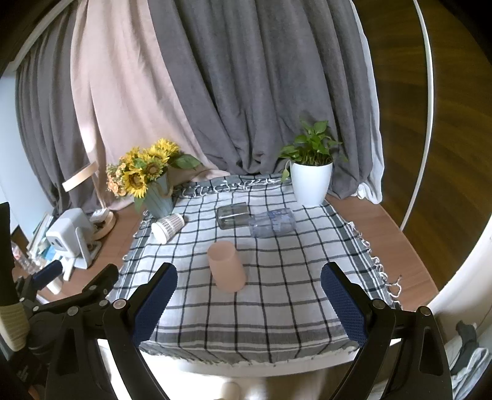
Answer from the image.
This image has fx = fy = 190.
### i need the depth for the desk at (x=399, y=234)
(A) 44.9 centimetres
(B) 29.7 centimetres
A

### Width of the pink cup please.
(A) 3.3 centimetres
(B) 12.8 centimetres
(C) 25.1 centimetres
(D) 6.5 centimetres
D

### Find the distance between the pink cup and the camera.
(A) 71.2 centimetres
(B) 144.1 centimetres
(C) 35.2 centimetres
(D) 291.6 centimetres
C

